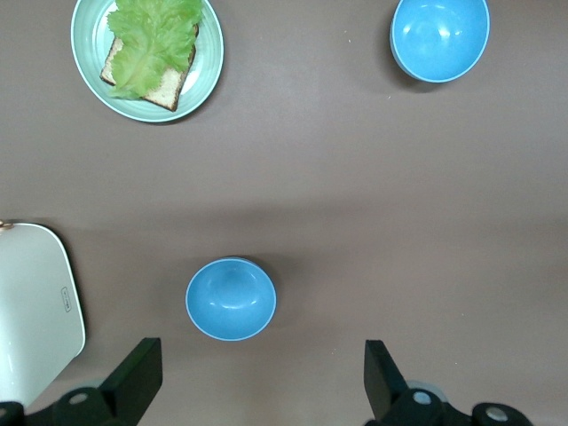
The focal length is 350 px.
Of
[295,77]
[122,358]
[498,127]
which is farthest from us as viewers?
[122,358]

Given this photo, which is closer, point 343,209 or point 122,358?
point 343,209

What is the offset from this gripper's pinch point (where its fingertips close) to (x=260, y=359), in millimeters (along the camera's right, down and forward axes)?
(-36, 188, 436)

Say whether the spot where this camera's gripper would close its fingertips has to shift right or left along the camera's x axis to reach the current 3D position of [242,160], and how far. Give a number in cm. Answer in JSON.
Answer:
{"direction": "left", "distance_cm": 5.6}

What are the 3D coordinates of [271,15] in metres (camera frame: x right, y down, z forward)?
(-0.022, -0.283, 0.480)

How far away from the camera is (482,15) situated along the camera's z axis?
0.457m

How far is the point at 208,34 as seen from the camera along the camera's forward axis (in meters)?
0.471

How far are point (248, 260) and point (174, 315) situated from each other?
16.7 centimetres

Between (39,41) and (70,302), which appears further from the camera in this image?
(70,302)

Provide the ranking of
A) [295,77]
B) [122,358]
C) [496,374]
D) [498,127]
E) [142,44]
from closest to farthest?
[142,44]
[295,77]
[498,127]
[122,358]
[496,374]

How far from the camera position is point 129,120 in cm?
50.0

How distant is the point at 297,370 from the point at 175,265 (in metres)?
0.284

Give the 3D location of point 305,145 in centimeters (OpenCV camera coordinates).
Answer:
(2.9, -10.9, 52.3)

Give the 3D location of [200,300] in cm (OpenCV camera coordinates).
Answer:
(-13.5, 13.0, 53.6)

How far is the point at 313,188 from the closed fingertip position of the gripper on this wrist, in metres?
0.392

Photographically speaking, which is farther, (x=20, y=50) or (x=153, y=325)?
(x=153, y=325)

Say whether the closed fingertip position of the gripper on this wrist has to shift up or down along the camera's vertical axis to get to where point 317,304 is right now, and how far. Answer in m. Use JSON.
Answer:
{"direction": "down", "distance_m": 0.087}

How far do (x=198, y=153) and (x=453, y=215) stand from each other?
0.419m

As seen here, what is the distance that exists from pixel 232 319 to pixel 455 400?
0.455 metres

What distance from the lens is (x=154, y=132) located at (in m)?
0.506

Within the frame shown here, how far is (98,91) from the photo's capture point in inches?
18.52

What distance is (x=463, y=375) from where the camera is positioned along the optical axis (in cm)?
63.3

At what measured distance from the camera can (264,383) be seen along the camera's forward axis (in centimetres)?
61.1

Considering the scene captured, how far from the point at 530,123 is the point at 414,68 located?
217mm

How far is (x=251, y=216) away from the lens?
54.3cm

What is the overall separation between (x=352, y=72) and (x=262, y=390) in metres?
0.555

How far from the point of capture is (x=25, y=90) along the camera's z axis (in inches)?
18.98
